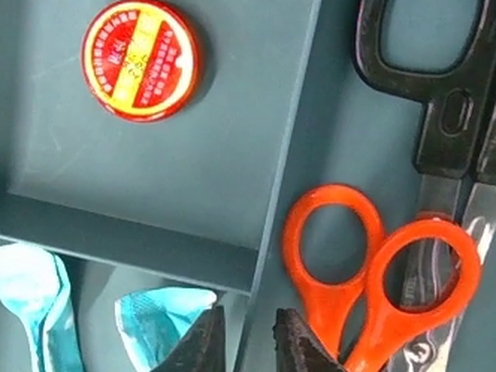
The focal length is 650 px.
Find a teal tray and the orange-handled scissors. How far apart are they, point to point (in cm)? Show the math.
Teal tray: pixel (151, 200), depth ≈ 15.5 cm
Orange-handled scissors: pixel (393, 324), depth ≈ 15.2 cm
Offset across the image ≈ 6.4 cm
Depth offset = 15.5 - 15.2 = 0.3 cm
Straight-line distance = sqrt(offset across the image^2 + depth offset^2) = sqrt(6.4^2 + 0.3^2) = 6.4 cm
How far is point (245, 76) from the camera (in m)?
0.143
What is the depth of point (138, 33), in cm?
13.5
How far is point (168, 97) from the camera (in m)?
0.139
